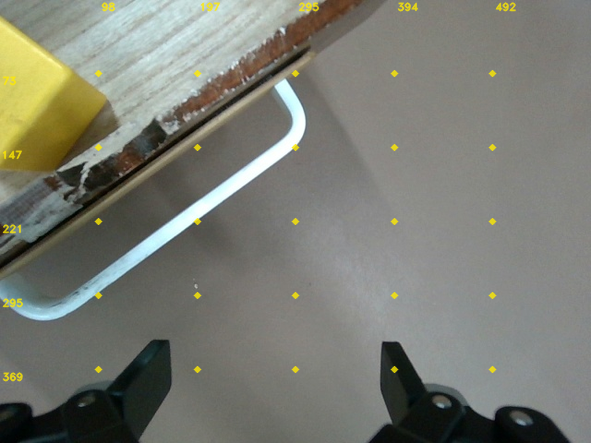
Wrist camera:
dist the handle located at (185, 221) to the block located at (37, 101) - 7 centimetres
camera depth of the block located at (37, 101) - 14 centimetres
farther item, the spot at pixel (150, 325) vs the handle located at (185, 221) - The spot at pixel (150, 325)
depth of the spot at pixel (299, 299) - 34 centimetres
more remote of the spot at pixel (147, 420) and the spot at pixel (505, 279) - The spot at pixel (505, 279)
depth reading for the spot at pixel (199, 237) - 32 centimetres
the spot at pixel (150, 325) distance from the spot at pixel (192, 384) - 7 centimetres
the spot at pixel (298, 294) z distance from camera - 34 centimetres
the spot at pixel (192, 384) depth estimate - 33 centimetres
